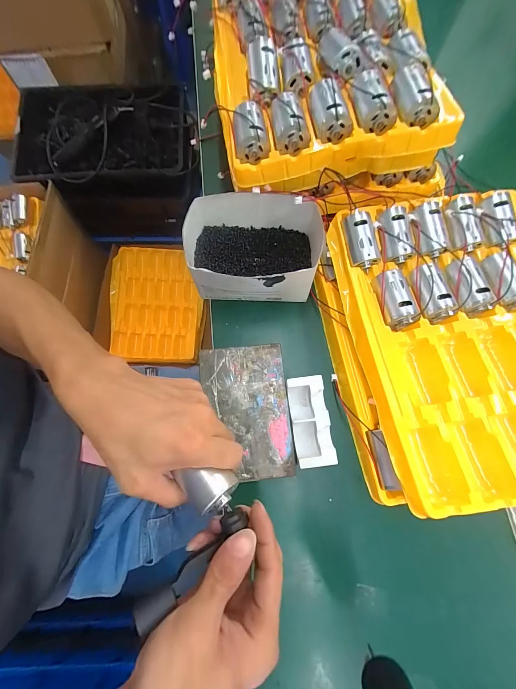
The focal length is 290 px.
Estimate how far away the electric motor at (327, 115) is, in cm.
29.6
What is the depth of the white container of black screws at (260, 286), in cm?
35.3
